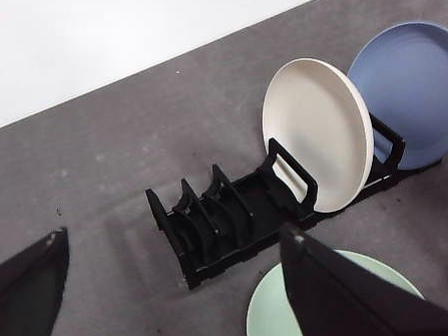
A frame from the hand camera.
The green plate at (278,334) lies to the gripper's right.
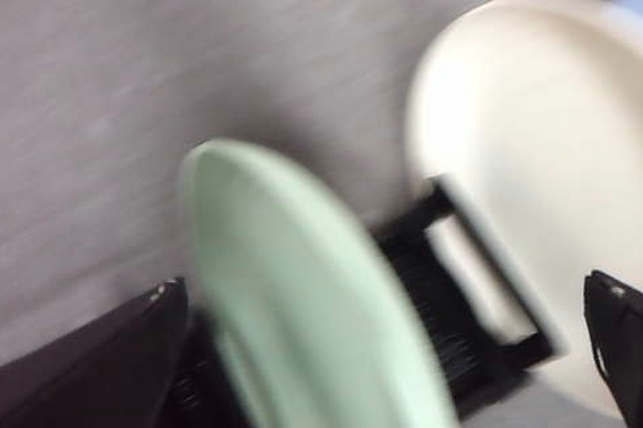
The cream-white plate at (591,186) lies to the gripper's right.
